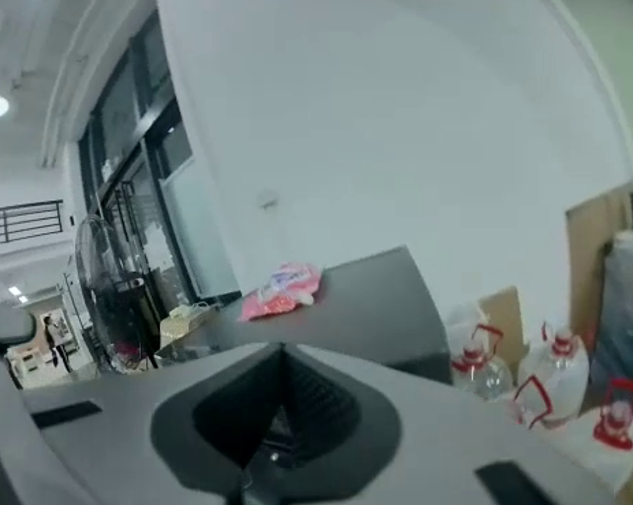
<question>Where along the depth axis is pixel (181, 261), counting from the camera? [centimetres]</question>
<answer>About 173.9 cm from the camera.</answer>
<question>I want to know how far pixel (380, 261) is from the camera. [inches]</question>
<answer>About 22.4 in.</answer>
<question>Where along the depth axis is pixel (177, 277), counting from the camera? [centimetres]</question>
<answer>Somewhere near 184.5 cm.</answer>
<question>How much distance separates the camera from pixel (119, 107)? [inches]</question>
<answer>Roughly 70.6 in from the viewpoint.</answer>
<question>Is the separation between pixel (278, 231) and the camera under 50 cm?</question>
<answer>No.</answer>
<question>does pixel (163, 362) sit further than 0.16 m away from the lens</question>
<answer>Yes.</answer>
